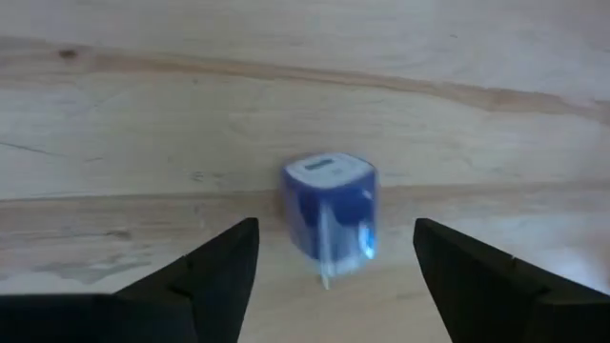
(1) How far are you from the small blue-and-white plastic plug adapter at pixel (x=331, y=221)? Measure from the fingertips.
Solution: 1.1 cm
